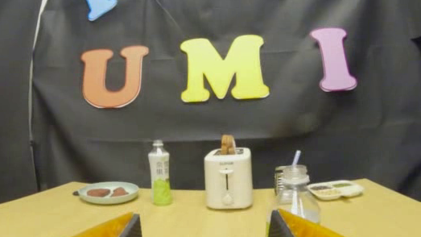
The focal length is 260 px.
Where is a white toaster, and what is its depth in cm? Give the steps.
Location: (227, 178)
Edge pixels: (204, 180), (251, 177)
Size in pixels = sqrt((251 - 204)^2 + (180 - 177)^2) = 47 px
Actual size ≈ 12.1 cm
Depth = focal length * actual size / size in pixels = 260 * 12.1 / 47 = 66.9 cm
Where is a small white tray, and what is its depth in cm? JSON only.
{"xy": [336, 190], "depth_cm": 66.0}
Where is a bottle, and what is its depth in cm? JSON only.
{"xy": [295, 196], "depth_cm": 24.3}
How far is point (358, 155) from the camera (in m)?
0.845
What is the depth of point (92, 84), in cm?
102.6
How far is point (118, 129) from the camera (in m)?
0.988
